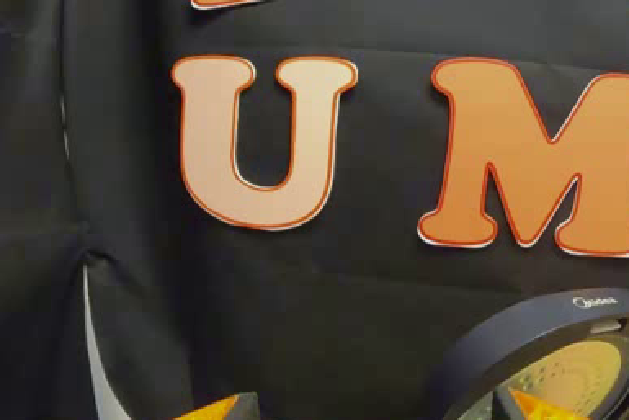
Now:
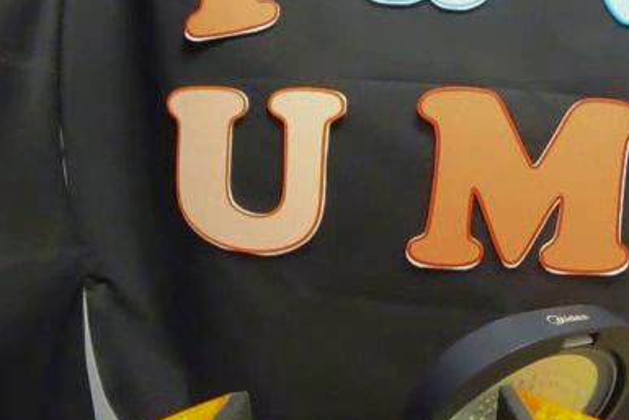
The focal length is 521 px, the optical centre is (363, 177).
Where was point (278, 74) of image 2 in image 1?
[287, 43]
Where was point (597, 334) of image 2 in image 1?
[625, 319]
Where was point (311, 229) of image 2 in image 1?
[319, 204]
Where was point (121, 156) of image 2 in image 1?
[125, 129]
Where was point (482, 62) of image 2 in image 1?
[499, 34]
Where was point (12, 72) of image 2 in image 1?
[13, 44]
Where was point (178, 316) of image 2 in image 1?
[182, 294]
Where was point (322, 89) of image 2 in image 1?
[333, 58]
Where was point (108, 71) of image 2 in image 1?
[112, 40]
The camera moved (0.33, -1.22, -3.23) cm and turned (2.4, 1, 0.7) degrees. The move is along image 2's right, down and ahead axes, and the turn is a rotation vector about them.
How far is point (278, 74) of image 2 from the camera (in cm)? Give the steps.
Match in image 1: (287, 43)
Lens distortion: too large to triangulate
Depth: about 88.6 cm
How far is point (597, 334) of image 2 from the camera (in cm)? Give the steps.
Match in image 1: (625, 319)
Lens distortion: too large to triangulate
Depth: about 36.0 cm
